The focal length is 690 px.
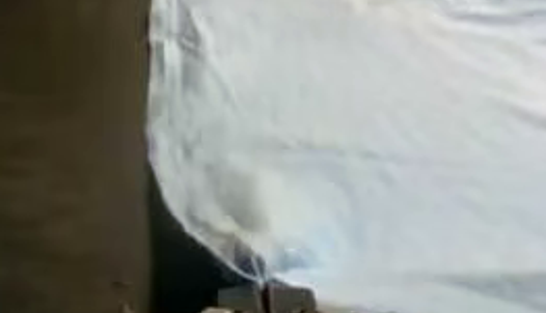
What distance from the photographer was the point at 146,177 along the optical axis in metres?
0.30

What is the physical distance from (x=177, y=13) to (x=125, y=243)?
206mm

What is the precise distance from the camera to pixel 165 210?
0.29 metres

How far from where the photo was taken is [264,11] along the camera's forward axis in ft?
1.50

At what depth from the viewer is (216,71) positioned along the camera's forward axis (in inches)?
14.91

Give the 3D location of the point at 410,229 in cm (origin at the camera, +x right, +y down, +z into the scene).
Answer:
(6.0, 3.2, 30.4)

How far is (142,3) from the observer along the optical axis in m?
0.44

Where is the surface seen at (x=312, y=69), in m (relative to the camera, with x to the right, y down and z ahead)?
(0.023, -0.052, 0.406)

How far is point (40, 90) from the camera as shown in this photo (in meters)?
0.34

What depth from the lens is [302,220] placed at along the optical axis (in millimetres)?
291

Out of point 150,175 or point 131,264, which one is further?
point 150,175

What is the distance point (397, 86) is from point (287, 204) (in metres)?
0.15

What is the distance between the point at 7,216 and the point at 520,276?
215mm

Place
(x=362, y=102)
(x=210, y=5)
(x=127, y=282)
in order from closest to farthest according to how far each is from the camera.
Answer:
(x=127, y=282) → (x=362, y=102) → (x=210, y=5)

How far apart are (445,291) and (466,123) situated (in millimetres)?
137

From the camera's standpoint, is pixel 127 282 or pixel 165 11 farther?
pixel 165 11

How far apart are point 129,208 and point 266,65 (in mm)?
145

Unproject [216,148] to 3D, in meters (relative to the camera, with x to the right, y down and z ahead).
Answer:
(-0.027, -0.004, 0.326)

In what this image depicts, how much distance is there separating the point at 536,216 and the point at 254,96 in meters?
0.15

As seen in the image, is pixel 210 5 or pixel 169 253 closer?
pixel 169 253

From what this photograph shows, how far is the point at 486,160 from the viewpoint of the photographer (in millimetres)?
368

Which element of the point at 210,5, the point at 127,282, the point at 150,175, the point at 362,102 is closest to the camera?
the point at 127,282

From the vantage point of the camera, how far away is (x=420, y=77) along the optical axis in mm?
428
